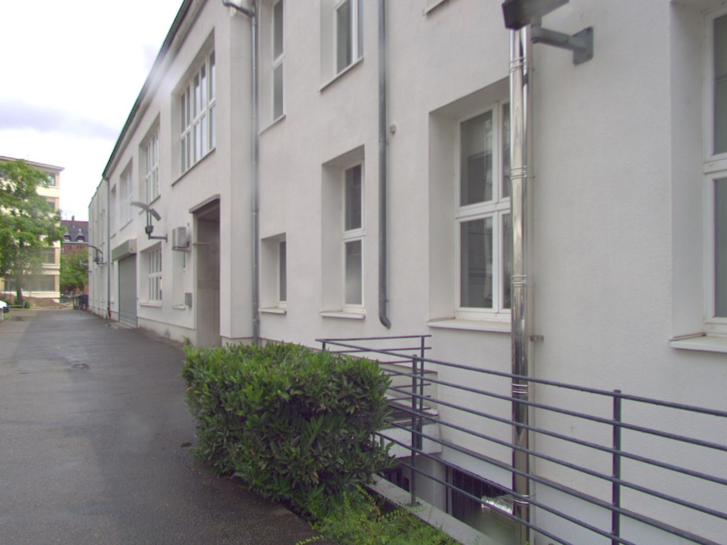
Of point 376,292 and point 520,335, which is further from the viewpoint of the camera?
point 376,292

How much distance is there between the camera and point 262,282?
11.3 metres

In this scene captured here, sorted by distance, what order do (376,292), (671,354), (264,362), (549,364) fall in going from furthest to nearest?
(264,362) → (376,292) → (549,364) → (671,354)

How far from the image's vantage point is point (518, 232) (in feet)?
16.9

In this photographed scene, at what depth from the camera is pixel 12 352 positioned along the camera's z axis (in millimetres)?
12922

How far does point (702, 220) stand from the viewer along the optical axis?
4.37 metres

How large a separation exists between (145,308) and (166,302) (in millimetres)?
4133

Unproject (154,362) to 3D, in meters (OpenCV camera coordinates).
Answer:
(-4.17, 1.75, 10.64)

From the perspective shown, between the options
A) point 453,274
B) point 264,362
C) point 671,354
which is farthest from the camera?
point 264,362

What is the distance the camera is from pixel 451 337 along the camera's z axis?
6.28 meters

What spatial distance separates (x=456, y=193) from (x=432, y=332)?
1.65 m

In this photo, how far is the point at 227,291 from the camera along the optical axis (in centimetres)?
1149

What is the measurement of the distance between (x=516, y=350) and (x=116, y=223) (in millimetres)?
27672

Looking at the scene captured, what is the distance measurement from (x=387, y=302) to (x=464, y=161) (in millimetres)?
1953

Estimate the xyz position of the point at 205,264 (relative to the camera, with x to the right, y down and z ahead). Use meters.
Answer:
(-4.11, -0.22, 14.05)

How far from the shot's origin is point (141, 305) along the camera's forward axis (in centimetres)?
2134

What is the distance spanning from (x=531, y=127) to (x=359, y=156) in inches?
156

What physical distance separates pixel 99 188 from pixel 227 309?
2934 centimetres

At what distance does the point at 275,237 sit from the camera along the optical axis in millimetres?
11535

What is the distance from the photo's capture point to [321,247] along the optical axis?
898 cm

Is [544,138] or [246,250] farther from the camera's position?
[246,250]

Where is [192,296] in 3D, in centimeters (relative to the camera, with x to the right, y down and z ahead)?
(-444, 61, 1398)

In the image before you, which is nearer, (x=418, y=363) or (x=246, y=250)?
(x=418, y=363)
